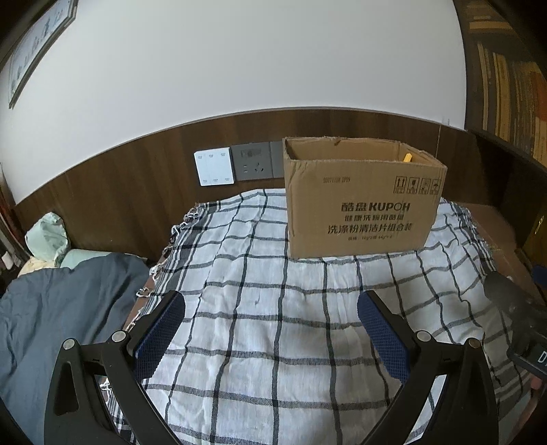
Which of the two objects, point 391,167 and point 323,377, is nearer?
point 323,377

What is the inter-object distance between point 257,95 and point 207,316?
43.8cm

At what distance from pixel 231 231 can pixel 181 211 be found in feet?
0.829

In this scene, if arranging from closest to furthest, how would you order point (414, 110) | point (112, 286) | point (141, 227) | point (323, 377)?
point (323, 377)
point (414, 110)
point (112, 286)
point (141, 227)

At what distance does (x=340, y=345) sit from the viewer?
0.200 meters

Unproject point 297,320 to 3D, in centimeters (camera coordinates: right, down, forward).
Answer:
(3.1, 10.4, 23.3)

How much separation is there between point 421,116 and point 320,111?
10.65 inches

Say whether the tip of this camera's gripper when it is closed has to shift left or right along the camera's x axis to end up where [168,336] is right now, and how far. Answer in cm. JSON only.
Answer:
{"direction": "left", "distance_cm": 4.6}

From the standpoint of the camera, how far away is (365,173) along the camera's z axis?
22.5cm

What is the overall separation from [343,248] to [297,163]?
0.472 feet

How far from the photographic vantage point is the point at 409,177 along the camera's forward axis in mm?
220

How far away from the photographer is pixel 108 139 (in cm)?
45.7

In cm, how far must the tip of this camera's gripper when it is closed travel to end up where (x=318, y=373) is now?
13.0

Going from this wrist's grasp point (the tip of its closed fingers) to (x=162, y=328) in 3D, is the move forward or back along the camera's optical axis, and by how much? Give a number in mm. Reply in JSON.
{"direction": "back", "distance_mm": 55}

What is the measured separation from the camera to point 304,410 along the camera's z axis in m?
0.147

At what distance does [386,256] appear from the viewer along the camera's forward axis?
0.962ft

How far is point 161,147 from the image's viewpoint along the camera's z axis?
438mm

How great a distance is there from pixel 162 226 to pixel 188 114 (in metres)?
0.341

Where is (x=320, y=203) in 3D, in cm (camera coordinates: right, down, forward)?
(6.1, -3.6, 25.3)

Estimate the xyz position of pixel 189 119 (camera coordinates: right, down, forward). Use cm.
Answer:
(-19.9, -27.3, 43.2)

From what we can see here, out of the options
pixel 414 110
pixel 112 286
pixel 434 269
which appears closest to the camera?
pixel 434 269

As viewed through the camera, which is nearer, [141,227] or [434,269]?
[434,269]

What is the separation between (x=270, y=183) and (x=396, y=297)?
35.3cm

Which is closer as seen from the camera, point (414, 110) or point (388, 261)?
point (388, 261)

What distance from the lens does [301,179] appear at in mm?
236

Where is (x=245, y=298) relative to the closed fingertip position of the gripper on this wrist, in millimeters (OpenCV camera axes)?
(-34, 52, 136)

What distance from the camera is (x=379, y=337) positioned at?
0.076 meters
